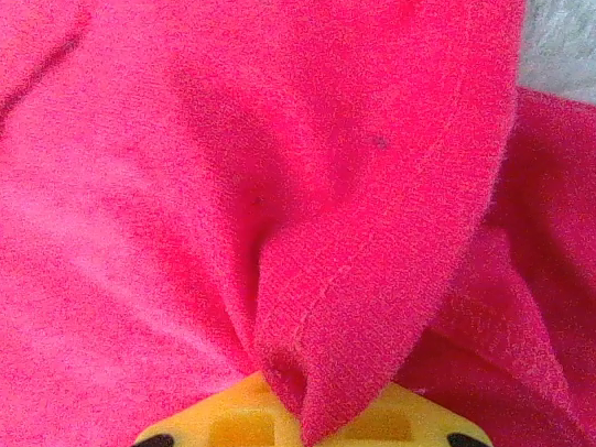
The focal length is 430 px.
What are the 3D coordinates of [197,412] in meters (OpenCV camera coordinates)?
(-0.017, 0.031, 0.071)

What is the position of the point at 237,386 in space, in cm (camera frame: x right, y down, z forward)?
(-1.1, 3.0, 8.0)

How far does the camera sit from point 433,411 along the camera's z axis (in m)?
0.07

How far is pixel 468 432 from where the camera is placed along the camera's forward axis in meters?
0.06

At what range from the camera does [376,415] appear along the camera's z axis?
7.1 centimetres

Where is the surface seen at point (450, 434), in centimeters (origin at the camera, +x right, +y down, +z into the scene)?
(2.2, 3.1, 6.2)

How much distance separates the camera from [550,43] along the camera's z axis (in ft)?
0.34

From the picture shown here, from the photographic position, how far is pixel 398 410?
0.07 meters

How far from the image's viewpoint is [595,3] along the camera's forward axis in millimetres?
97

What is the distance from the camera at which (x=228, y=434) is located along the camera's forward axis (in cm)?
7.2

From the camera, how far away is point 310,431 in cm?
6.3

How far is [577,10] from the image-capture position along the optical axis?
9.9 cm

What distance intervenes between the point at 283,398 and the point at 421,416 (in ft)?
0.08
